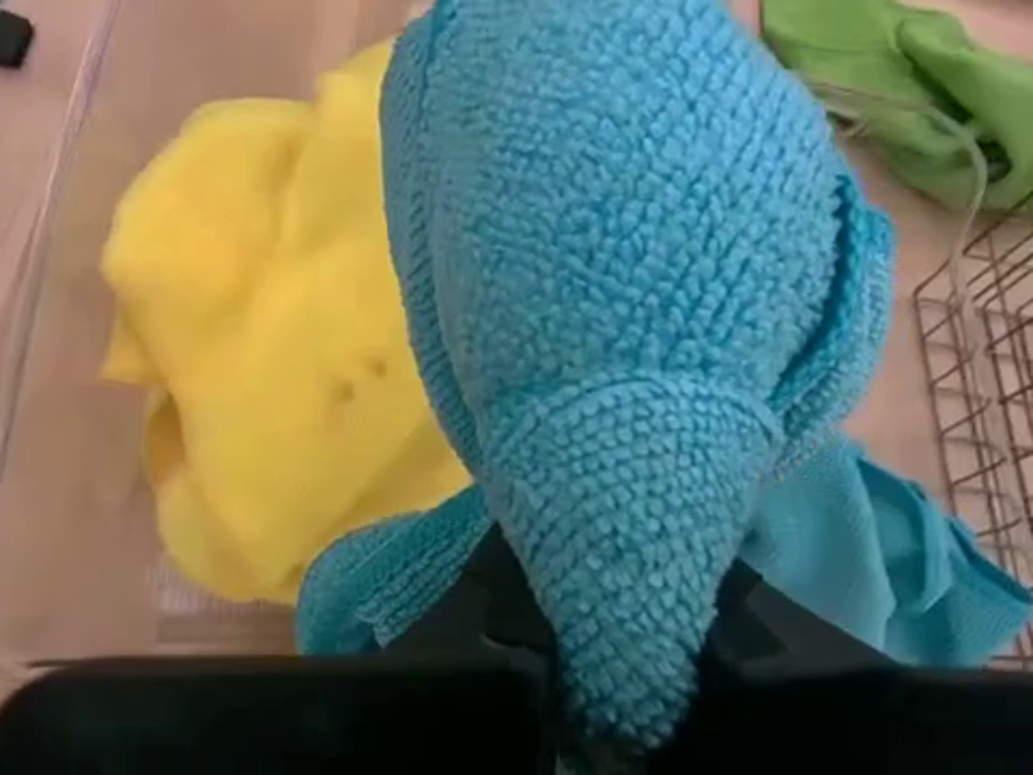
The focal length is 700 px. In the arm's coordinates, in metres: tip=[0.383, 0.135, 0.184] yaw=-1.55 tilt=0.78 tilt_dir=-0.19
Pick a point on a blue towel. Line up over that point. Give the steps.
Blue towel: at (642, 240)
Going straight down, the gripper lands at: (597, 508)
Error right in the picture ≈ -0.009 m, ignoring height (the point only appears right of the landing spot because of the viewpoint)
Error up in the picture ≈ 0.016 m
Picture right, in the arm's axes = (cos(yaw), sin(yaw)) = (cos(-1.55), sin(-1.55)) = (0.021, -1.000)
Picture up, in the arm's axes = (-sin(yaw), cos(yaw)) = (1.000, 0.021)
Move = error right × picture right + error up × picture up = -0.009 × (0.021, -1.000) + 0.016 × (1.000, 0.021) = (0.016, 0.009) m
New position = tip + move = (0.383, 0.135) + (0.016, 0.009) = (0.399, 0.144) m
Distance to move = √(0.016² + 0.009²) = 0.018 m
Lined up before the move (within 0.02 m)? 0.018 < 0.02, so yes
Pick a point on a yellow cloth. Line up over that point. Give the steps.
Yellow cloth: at (298, 451)
Going straight down, the gripper lands at: (597, 508)
Error right in the picture ≈ -0.059 m
Error up in the picture ≈ 0.037 m
Picture right, in the arm's axes = (cos(yaw), sin(yaw)) = (cos(-1.55), sin(-1.55)) = (0.021, -1.000)
Picture up, in the arm's axes = (-sin(yaw), cos(yaw)) = (1.000, 0.021)
Move = error right × picture right + error up × picture up = -0.059 × (0.021, -1.000) + 0.037 × (1.000, 0.021) = (0.036, 0.060) m
New position = tip + move = (0.383, 0.135) + (0.036, 0.060) = (0.419, 0.195) m
Distance to move = √(0.036² + 0.060²) = 0.070 m
Lined up before the move (within 0.02 m)? 0.070 ≥ 0.02, so no
